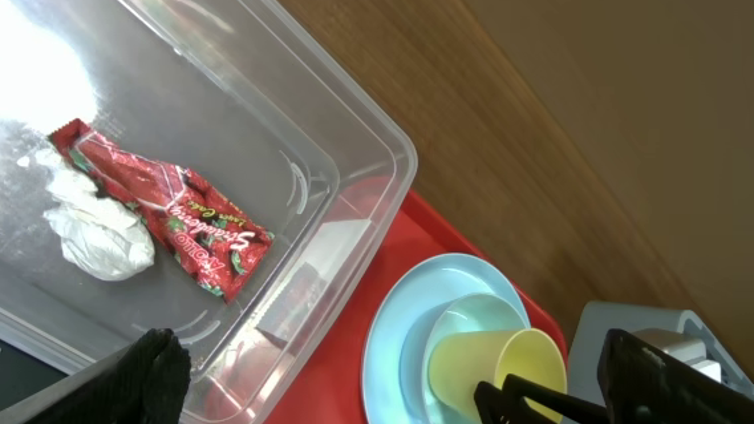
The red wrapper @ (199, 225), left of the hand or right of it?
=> left
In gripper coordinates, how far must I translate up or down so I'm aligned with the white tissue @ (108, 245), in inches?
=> down 1.9 inches
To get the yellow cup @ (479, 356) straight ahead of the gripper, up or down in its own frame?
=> down
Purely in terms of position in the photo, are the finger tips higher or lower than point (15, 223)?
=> lower
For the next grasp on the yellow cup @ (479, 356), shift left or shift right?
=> right
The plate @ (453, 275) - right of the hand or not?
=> yes
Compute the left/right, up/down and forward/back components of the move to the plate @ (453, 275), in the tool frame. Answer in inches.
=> right 2.1 inches, down 6.2 inches, forward 9.6 inches
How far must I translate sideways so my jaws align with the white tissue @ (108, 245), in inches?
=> left 5.9 inches
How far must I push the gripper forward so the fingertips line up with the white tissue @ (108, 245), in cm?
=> about 12.0 centimetres
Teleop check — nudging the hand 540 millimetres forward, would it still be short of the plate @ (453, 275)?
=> no
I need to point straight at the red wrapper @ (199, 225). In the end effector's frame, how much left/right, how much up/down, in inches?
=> left 4.8 inches, down 2.4 inches
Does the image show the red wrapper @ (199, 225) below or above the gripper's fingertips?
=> above
